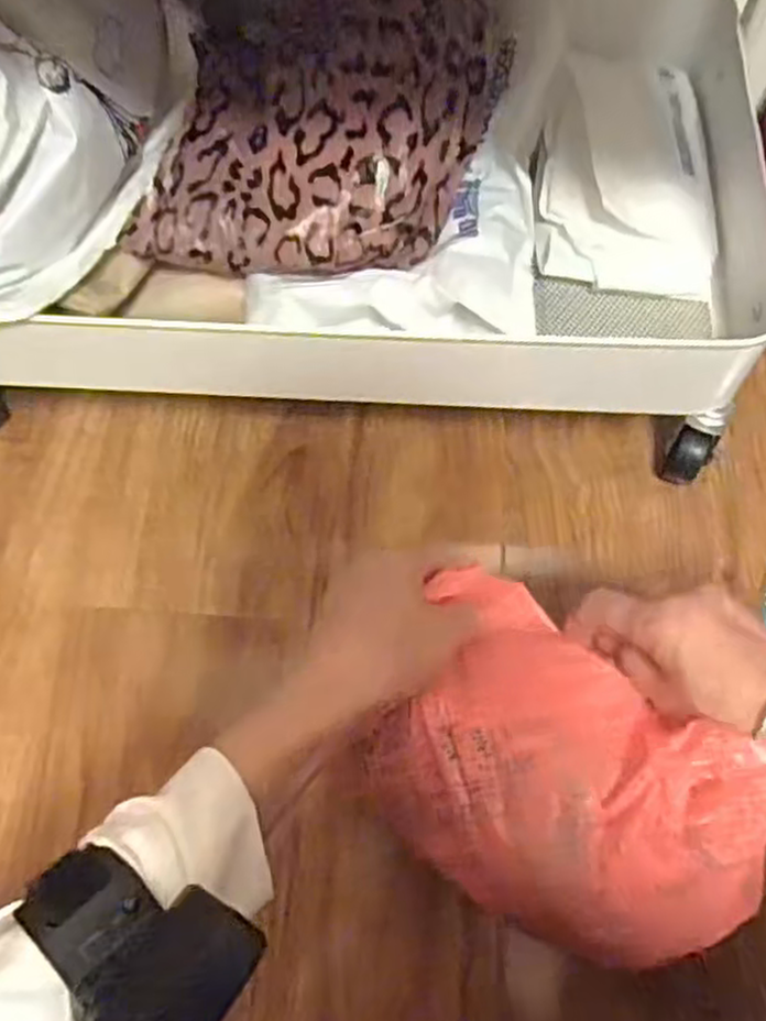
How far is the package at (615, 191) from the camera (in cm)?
55.1
